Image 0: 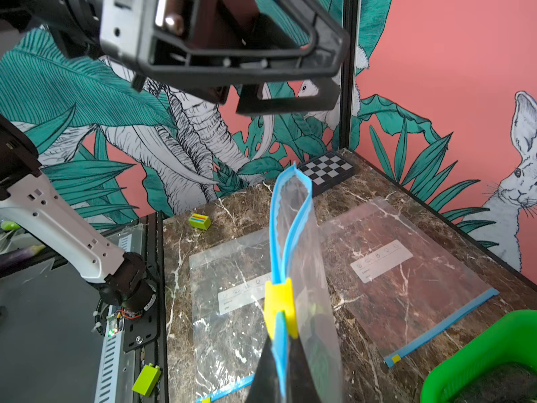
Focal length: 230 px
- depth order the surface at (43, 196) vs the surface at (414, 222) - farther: The surface at (414, 222).
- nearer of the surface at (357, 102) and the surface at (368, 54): The surface at (368, 54).
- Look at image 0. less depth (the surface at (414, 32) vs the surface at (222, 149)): The surface at (414, 32).
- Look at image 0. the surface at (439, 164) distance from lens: 55.0cm.
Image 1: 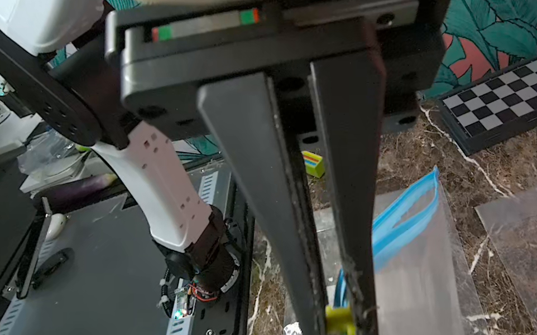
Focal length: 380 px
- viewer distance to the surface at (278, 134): 10.0cm.
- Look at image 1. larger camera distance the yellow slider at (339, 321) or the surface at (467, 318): The surface at (467, 318).
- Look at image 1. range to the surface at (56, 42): 32.2cm.
